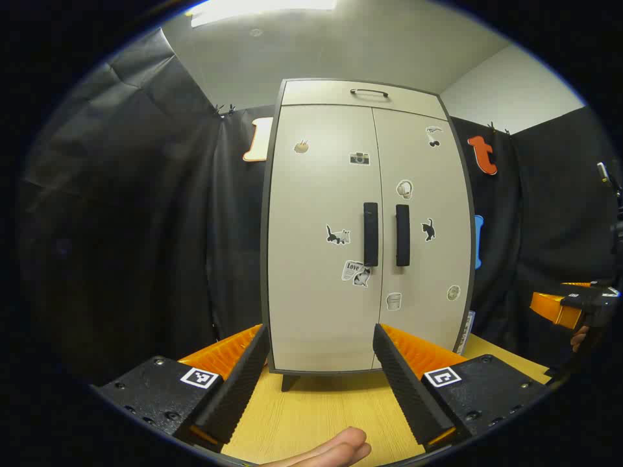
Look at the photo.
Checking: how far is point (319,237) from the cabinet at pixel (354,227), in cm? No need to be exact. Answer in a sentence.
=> Between point (319,237) and the cabinet at pixel (354,227), the distance is 8 centimetres.
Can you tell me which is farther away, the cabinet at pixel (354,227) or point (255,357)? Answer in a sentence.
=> Seen from the camera, of the cabinet at pixel (354,227) and point (255,357) the further one is the cabinet at pixel (354,227).
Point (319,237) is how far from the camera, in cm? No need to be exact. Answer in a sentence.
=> The distance between the lens and point (319,237) is 43 centimetres.
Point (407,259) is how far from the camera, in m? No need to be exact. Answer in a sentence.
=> Measured from the camera, point (407,259) is 0.39 metres away.
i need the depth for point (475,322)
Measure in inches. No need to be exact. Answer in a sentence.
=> The range from the camera to point (475,322) is 28 inches.
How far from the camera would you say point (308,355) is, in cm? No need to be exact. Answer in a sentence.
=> In this image, the depth of point (308,355) is roughly 42 centimetres.
